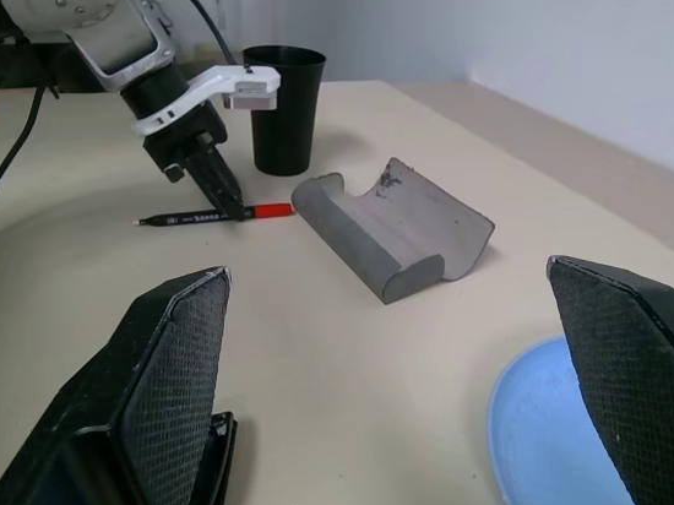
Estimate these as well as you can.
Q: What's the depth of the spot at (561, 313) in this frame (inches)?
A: 3.8
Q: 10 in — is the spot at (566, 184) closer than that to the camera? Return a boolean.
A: False
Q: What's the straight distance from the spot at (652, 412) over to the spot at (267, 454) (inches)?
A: 8.4
